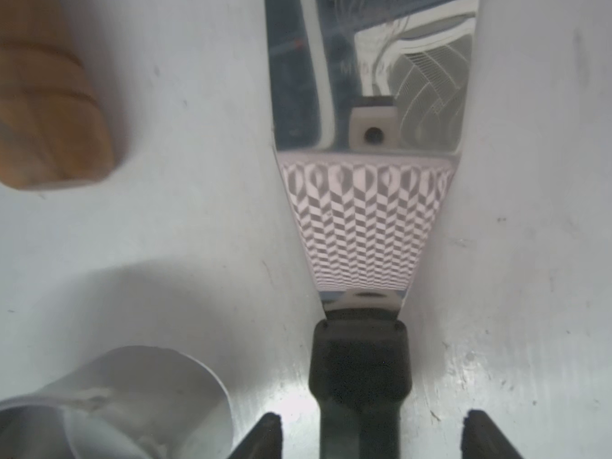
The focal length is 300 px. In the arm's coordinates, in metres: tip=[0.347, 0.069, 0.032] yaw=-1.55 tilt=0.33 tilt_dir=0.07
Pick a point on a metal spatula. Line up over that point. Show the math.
Metal spatula: at (368, 228)
Spot straight below the gripper: (360, 420)
Gap right in the picture ≈ 0.001 m
Gap up in the picture ≈ 0.055 m
Picture right, in the arm's axes = (cos(yaw), sin(yaw)) = (cos(-1.55), sin(-1.55)) = (0.021, -1.000)
Picture up, in the arm's axes = (-sin(yaw), cos(yaw)) = (1.000, 0.021)
Move = gap right × picture right + gap up × picture up = 0.001 × (0.021, -1.000) + 0.055 × (1.000, 0.021) = (0.055, 0.000) m
Goal = tip + move = (0.347, 0.069) + (0.055, 0.000) = (0.402, 0.069) m
Length of the move = √(0.055² + 0.000²) = 0.055 m
Already lined up (within 0.02 m)? 0.055 ≥ 0.02, so no
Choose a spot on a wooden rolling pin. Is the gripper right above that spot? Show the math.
Wooden rolling pin: at (23, 96)
Spot straight below the gripper: (360, 420)
Gap right in the picture ≈ -0.086 m
Gap up in the picture ≈ 0.086 m
Picture right, in the arm's axes = (cos(yaw), sin(yaw)) = (cos(-1.55), sin(-1.55)) = (0.021, -1.000)
Picture up, in the arm's axes = (-sin(yaw), cos(yaw)) = (1.000, 0.021)
Move = gap right × picture right + gap up × picture up = -0.086 × (0.021, -1.000) + 0.086 × (1.000, 0.021) = (0.084, 0.088) m
Goal = tip + move = (0.347, 0.069) + (0.084, 0.088) = (0.431, 0.157) m
Length of the move = √(0.084² + 0.088²) = 0.122 m
Lined up (within 0.02 m)? 0.122 ≥ 0.02, so no
